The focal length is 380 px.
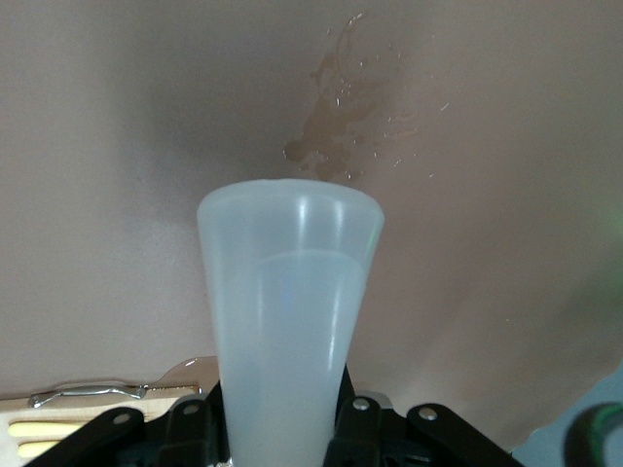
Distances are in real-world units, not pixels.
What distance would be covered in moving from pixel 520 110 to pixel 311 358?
328 millimetres

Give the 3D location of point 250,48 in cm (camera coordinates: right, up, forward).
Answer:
(-4.3, 12.8, 25.7)

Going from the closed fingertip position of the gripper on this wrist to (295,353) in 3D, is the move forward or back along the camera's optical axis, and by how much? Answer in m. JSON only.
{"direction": "back", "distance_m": 0.050}

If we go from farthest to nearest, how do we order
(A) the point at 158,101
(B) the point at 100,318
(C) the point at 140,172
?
(B) the point at 100,318, (C) the point at 140,172, (A) the point at 158,101

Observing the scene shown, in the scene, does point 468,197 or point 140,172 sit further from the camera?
point 468,197

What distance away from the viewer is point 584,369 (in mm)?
746

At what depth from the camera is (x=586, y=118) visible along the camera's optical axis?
36.0 cm

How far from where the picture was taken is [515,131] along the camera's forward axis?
0.35 m

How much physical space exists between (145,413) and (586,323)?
2.264 feet

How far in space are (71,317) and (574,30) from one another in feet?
1.70

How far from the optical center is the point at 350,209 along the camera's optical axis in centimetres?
12.3

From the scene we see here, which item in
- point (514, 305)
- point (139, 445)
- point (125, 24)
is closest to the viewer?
point (139, 445)

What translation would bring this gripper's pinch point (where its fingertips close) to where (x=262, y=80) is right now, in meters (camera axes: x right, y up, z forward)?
(-0.026, 0.172, 0.108)

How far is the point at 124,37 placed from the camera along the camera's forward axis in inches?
9.33

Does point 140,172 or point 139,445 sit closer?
point 139,445

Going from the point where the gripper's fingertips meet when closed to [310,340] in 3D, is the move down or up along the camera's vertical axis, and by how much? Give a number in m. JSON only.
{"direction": "up", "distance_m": 0.028}

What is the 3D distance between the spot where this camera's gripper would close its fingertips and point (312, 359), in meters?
0.06

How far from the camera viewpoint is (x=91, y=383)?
0.43m

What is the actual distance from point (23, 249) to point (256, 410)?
0.994ft

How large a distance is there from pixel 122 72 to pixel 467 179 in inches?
12.30

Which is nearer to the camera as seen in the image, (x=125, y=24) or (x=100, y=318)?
(x=125, y=24)

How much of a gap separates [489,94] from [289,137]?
176 millimetres

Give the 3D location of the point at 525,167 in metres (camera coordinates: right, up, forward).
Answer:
(0.216, 0.069, 0.383)

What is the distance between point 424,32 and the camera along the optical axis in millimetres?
277

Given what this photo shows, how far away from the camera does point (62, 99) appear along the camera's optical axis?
250 millimetres

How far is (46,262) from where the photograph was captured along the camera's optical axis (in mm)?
324

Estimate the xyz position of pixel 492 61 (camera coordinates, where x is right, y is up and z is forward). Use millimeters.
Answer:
(145, 141, 303)
